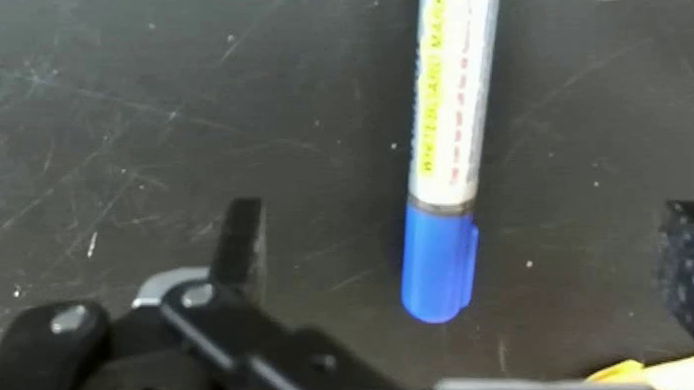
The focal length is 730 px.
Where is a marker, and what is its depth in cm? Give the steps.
Location: (455, 51)
Endpoints: (416, 70), (490, 76)
Size in pixels = √((490 − 416)² + (76 − 70)²) = 74 px
True size ≈ 1.8 cm
Depth = focal length × true size / size in pixels = 730 × 1.8 / 74 = 17.8 cm
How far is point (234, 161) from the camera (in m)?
0.201
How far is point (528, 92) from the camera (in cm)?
19.3
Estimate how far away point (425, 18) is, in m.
0.171
